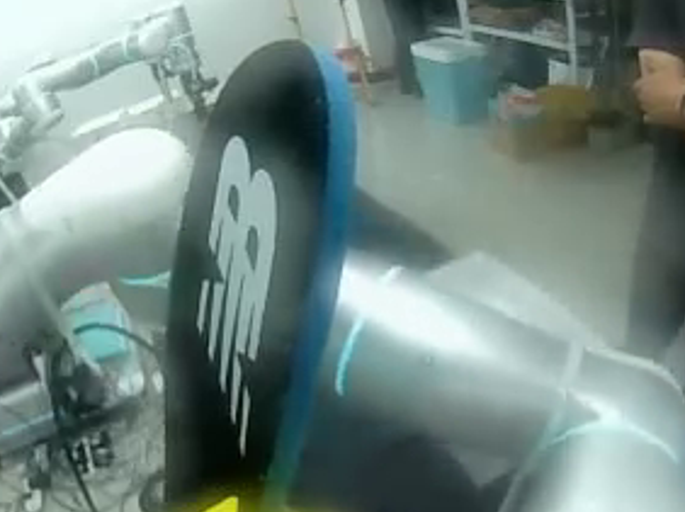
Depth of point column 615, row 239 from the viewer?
2.45 m

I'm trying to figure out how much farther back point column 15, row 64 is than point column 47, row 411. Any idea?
1.70 m

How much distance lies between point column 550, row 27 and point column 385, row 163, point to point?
1.63 m

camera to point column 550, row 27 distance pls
3.24 m

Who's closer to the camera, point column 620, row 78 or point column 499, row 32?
point column 620, row 78

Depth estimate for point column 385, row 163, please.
3.61 m

